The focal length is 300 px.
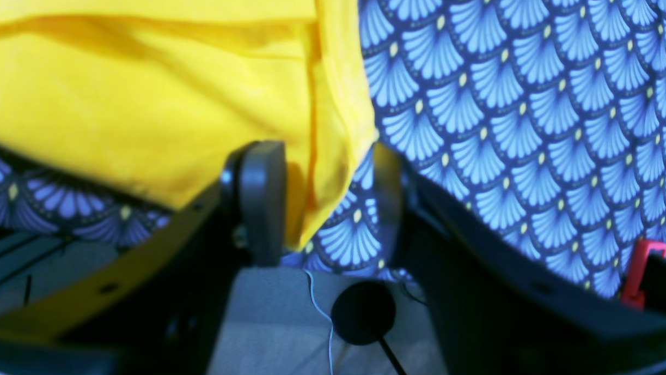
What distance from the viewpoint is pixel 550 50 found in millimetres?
156

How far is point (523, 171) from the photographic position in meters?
0.163

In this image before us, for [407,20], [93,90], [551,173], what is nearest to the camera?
[93,90]

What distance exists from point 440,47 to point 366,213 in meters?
0.087

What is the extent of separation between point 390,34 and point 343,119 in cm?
5.4

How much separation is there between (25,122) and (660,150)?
0.313 m

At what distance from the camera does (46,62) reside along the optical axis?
0.302 ft

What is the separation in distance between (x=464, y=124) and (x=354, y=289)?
29.13 inches

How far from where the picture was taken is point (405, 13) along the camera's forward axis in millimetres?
136

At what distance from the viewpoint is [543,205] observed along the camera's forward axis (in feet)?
0.555

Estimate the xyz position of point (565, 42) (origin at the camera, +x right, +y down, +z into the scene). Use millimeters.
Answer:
(122, -76, 157)

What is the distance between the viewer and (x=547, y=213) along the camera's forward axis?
6.71 inches

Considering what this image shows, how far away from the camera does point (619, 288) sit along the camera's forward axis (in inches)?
7.73

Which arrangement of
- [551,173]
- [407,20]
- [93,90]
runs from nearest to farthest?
[93,90] < [407,20] < [551,173]

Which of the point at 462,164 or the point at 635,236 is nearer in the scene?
the point at 462,164

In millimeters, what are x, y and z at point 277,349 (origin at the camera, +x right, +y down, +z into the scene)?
(-153, 445, 819)

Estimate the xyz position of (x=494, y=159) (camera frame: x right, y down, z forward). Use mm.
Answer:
(85, -14, 158)

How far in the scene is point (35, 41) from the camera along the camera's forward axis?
0.090 meters

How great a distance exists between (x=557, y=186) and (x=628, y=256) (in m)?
0.082

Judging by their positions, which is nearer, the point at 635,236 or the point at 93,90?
the point at 93,90

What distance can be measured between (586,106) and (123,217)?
0.777 feet

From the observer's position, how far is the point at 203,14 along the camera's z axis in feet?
0.340
